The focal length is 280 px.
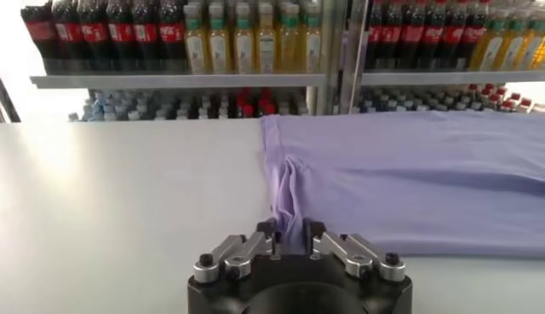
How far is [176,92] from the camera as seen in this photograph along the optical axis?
112.2cm

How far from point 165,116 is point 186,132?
0.67 metres

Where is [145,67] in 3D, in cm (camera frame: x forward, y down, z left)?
(86.4, -28.9, 39.4)

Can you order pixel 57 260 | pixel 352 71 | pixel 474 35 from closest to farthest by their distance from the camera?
1. pixel 57 260
2. pixel 352 71
3. pixel 474 35

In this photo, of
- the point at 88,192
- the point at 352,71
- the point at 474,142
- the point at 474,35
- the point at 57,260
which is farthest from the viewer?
the point at 474,35

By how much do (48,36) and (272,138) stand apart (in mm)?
833

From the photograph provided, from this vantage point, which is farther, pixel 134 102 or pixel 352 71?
pixel 134 102

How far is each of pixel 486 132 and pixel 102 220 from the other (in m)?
0.48

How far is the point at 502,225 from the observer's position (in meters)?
0.26

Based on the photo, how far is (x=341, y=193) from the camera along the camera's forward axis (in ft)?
0.92

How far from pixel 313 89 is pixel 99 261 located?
101.5 cm

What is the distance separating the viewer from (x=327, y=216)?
0.26m

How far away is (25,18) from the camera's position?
0.76 meters

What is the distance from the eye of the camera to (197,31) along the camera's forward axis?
82.7 cm

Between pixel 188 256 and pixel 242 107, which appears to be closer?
pixel 188 256

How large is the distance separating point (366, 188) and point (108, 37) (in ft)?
2.85

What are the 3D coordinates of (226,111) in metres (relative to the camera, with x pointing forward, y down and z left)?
(1.010, -0.179, 0.164)

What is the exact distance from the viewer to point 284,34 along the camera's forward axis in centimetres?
86.3

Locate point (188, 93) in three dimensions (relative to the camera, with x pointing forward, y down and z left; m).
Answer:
(1.133, -0.274, 0.339)

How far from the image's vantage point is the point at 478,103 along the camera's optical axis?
42.97 inches

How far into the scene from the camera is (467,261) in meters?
0.21

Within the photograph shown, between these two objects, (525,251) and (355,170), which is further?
(355,170)

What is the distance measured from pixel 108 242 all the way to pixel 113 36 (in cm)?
79.7
